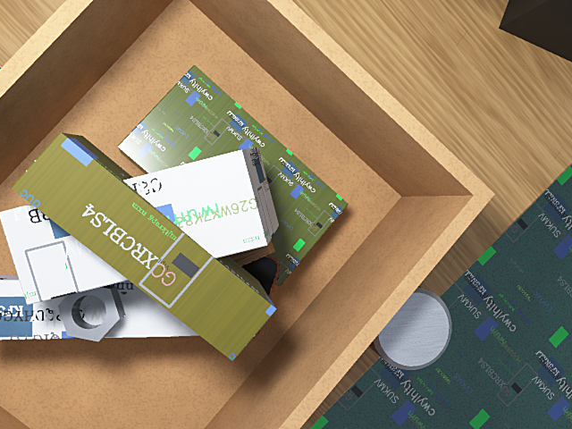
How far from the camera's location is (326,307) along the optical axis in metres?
0.567

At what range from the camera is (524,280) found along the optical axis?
59.33 inches

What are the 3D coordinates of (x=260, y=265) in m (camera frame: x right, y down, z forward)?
(-0.021, 0.044, 0.562)

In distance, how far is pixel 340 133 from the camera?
60.0 centimetres

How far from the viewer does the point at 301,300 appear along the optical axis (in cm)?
62.1

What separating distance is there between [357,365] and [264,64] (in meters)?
0.296

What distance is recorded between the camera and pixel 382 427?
146.8cm

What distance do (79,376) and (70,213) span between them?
24.9cm

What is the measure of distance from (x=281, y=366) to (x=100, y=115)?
270 millimetres

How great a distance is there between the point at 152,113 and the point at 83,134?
77 millimetres

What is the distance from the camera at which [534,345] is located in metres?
1.514

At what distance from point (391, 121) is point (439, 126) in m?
0.191

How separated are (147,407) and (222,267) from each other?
249 mm

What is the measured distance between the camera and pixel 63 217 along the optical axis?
1.309ft

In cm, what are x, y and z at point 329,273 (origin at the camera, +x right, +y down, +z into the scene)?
(4.1, 5.5, 62.4)

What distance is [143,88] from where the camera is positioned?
597 millimetres

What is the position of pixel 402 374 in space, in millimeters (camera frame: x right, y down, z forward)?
(261, 360, 1472)

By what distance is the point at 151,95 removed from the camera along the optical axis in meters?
0.598

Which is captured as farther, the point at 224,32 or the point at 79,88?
the point at 224,32
